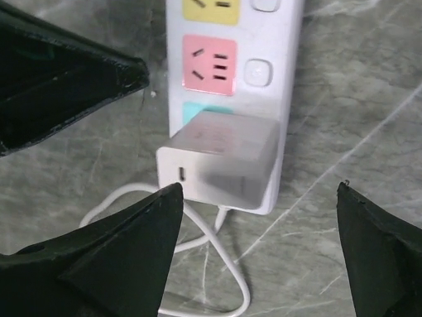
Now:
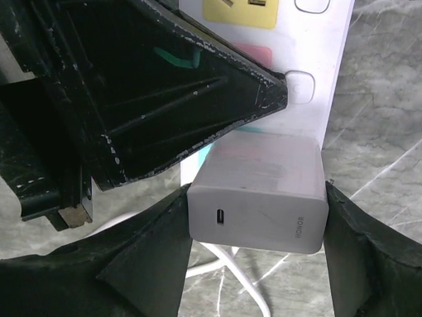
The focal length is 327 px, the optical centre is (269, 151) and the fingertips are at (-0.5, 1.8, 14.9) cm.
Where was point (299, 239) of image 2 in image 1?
[243, 195]
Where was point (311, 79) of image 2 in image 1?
[268, 65]
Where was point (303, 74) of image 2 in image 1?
[261, 62]
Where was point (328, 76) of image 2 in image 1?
[282, 63]
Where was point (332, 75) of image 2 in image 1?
[284, 62]
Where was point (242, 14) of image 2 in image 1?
[212, 14]
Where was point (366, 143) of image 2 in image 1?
[327, 130]
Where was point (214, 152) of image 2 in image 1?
[189, 125]
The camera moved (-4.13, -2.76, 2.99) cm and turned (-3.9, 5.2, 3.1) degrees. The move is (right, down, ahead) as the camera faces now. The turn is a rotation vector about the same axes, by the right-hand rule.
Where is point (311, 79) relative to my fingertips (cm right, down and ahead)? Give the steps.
In image 1: (268, 65)
Lens distortion: small
Corrected for the turn = (268, 65) rotated by (3.9, -5.2, -3.1) degrees = (233, 41)
Disparity in x = 233 - 311 = -78 px
Pixels from centre = 233 - 269 = -36 px
Depth = (focal length * move right - pixels from centre * move ahead) / disparity = (327 * (-4.13) - (-36) * 2.99) / (-78) = (-1350.51 - (-107.64)) / (-78) = -1242.87 / (-78) = 15.9 cm
Right of the camera = (x - centre x) * depth / focal length = (311 - 269) * 15.9 / 327 = 2.0 cm
Down from the camera = (y - centre y) * depth / focal length = (79 - 151) * 15.9 / 327 = -3.5 cm
Offset = (right, down, depth) - fingertips = (2.0, -3.5, 15.9) - (-0.5, 1.8, 14.9) = (2.5, -5.3, 1.0) cm
Would the fingertips close on that exact spot? no
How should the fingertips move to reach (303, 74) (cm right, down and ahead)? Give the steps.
In image 1: (261, 62)
Lens distortion: small
Corrected for the turn = (261, 62) rotated by (3.9, -5.2, -3.1) degrees = (225, 38)
Disparity in x = 225 - 303 = -78 px
Pixels from centre = 225 - 269 = -44 px
Depth = (focal length * move right - pixels from centre * move ahead) / disparity = (327 * (-4.13) - (-44) * 2.99) / (-78) = (-1350.51 - (-131.56)) / (-78) = -1218.95 / (-78) = 15.6 cm
Right of the camera = (x - centre x) * depth / focal length = (303 - 269) * 15.6 / 327 = 1.6 cm
Down from the camera = (y - centre y) * depth / focal length = (74 - 151) * 15.6 / 327 = -3.7 cm
Offset = (right, down, depth) - fingertips = (1.6, -3.7, 15.6) - (-0.5, 1.8, 14.9) = (2.1, -5.5, 0.7) cm
Would the fingertips close on that exact spot? no
